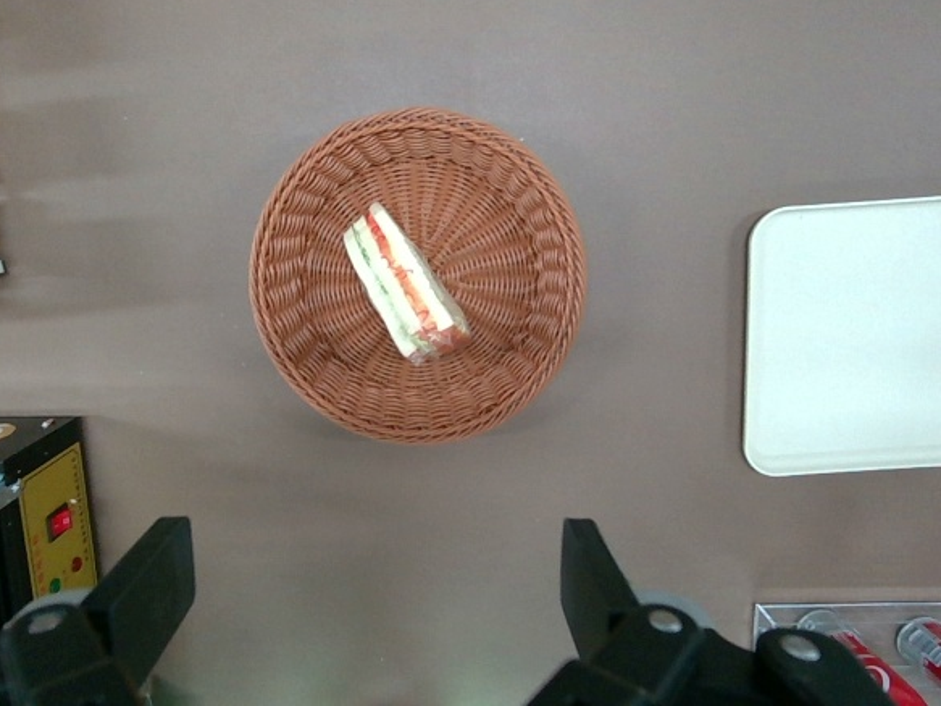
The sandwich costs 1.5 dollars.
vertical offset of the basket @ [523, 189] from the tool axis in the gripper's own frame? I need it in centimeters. 10.6 cm up
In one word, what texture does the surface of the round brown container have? Woven
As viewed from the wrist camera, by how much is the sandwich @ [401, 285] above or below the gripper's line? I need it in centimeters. 2.8 cm up
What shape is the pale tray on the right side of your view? It looks rectangular with rounded corners.
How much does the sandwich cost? 1.5 dollars
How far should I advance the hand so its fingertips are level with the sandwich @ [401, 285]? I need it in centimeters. 34.9 cm
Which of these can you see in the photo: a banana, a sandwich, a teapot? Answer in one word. Sandwich
